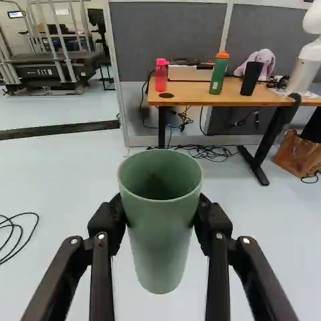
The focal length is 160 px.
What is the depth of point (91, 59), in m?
2.730
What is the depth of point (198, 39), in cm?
116.8
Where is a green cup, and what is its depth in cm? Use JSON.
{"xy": [161, 234], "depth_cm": 13.5}
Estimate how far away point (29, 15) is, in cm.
347.3
